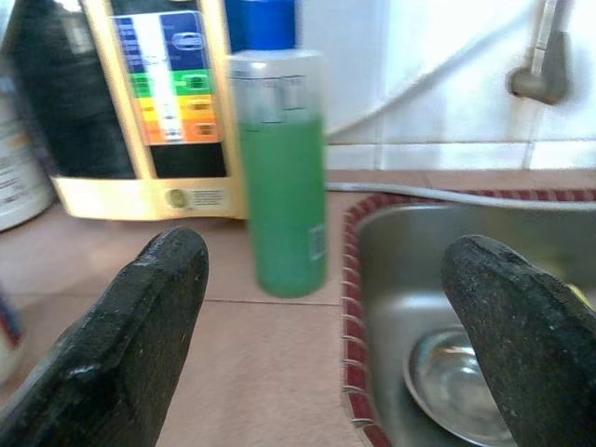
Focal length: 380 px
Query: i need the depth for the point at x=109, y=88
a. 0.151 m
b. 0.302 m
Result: b.
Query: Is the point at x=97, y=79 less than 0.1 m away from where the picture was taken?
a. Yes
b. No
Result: b.
